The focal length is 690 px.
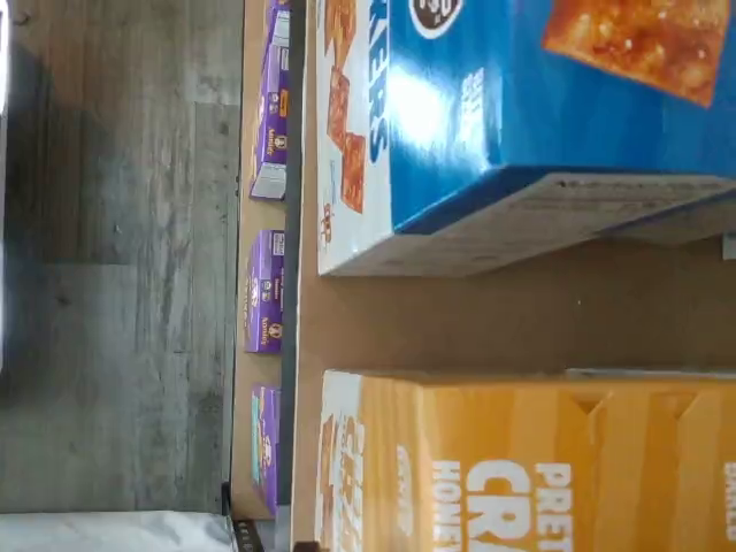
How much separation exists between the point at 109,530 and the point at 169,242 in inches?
15.71

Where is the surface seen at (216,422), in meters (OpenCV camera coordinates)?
(-0.233, 0.194, 1.007)

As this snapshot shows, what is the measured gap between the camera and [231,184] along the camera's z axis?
3.426 ft

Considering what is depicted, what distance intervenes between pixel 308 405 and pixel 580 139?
0.736ft

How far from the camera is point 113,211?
3.283ft

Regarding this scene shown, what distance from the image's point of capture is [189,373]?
3.295 feet

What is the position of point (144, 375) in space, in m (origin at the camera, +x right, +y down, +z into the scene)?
(-0.332, 0.123, 0.989)

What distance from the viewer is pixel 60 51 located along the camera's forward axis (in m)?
1.00

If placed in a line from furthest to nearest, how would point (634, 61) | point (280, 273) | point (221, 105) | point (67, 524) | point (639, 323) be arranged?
1. point (221, 105)
2. point (67, 524)
3. point (280, 273)
4. point (639, 323)
5. point (634, 61)

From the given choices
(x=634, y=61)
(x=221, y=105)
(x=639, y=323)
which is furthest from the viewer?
(x=221, y=105)

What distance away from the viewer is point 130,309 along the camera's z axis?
0.99 metres

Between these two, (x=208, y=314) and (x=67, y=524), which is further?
(x=208, y=314)

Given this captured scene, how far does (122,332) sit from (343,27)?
0.82 metres

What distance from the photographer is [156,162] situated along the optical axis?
3.352 feet

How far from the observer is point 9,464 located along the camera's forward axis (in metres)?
0.94

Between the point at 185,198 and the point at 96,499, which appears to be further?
the point at 185,198

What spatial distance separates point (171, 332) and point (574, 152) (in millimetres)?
943

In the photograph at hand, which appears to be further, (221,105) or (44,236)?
(221,105)

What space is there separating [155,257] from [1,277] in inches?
7.80

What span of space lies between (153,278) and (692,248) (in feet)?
2.62

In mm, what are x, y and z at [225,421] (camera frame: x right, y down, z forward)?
(-221, 193, 1010)

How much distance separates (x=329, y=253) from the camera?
0.30m

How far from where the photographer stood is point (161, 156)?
40.32 inches
